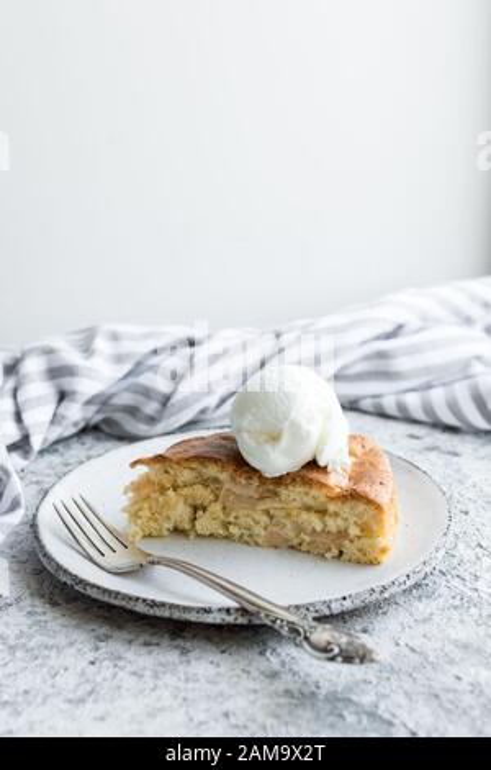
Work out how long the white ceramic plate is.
0.190 m
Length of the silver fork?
0.171 m
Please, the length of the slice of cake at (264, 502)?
0.133 m
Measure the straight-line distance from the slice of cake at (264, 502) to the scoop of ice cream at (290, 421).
0.042 m
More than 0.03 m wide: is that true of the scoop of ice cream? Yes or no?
yes
